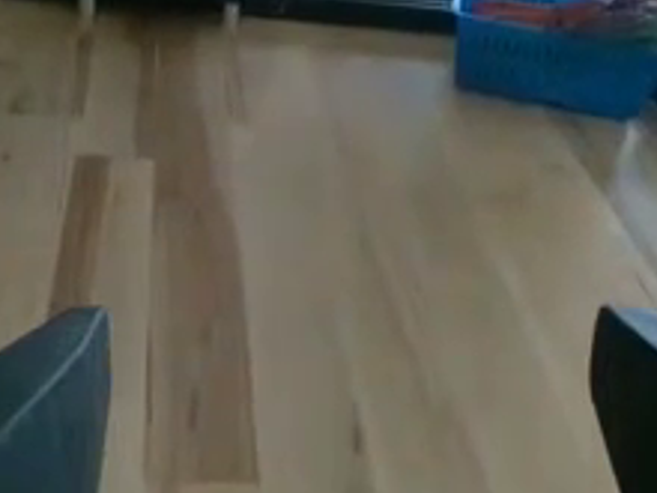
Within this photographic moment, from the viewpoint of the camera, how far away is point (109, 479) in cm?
36.0

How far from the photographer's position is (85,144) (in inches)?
21.57

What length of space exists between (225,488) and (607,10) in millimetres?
442

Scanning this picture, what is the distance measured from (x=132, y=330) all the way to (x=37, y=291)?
1.96 inches

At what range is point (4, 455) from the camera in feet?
0.239

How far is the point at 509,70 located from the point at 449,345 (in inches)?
11.39

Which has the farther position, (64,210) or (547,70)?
(547,70)

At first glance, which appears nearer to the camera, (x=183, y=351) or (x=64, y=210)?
(x=183, y=351)

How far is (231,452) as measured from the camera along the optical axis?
0.380 m

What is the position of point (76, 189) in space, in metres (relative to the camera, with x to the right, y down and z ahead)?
(-0.135, -0.031, 0.510)

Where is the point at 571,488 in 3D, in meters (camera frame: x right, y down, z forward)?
(0.096, 0.095, 0.397)

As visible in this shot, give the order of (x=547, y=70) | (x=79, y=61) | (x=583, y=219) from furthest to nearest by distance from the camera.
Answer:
(x=547, y=70) > (x=79, y=61) > (x=583, y=219)

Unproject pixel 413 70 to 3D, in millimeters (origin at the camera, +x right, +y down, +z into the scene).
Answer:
(61, -128, 699)

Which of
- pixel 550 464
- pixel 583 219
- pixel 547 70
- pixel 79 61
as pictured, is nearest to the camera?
pixel 550 464

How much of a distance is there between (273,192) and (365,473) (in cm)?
20.1

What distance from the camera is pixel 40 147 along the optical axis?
537mm

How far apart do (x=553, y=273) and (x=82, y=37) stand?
359 millimetres

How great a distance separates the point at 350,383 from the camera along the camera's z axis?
1.390 feet

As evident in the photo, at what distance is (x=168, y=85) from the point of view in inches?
24.48

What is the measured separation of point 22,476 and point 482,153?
1.824 ft

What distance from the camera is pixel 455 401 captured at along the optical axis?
42.6 cm

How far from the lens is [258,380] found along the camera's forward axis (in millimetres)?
415

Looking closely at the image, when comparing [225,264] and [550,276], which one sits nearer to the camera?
[225,264]
